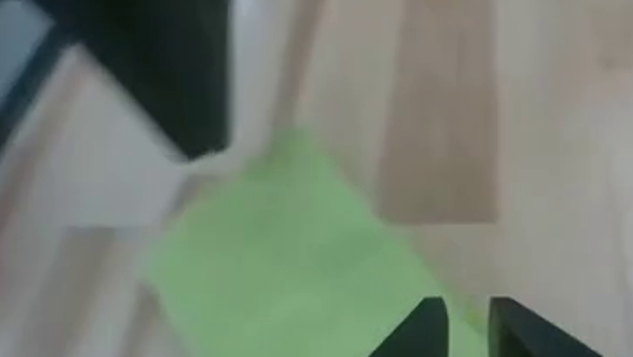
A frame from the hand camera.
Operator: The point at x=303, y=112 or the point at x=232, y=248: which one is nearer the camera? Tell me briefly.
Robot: The point at x=232, y=248, it seems.
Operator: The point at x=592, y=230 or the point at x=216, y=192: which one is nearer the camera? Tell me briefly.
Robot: The point at x=592, y=230, it seems.
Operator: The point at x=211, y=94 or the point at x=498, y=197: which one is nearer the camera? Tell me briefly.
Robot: The point at x=211, y=94, it seems.
